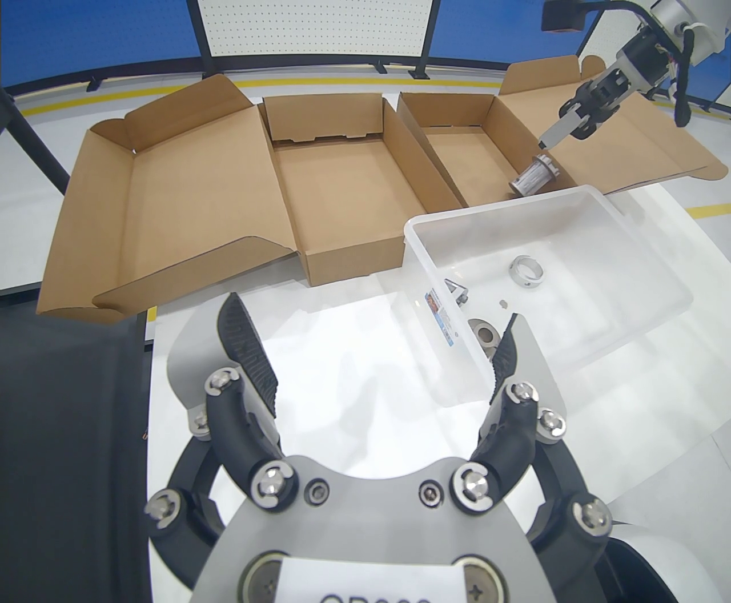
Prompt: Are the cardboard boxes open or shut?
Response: The cardboard boxes are open.

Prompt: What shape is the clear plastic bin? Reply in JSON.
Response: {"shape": "rectangular"}

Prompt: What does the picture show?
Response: A robot gripper is held over a white table with cardboard boxes and a translucent bin of metal parts, while another robot arm reaches in at the upper right.

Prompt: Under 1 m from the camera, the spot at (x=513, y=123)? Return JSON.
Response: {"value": true}

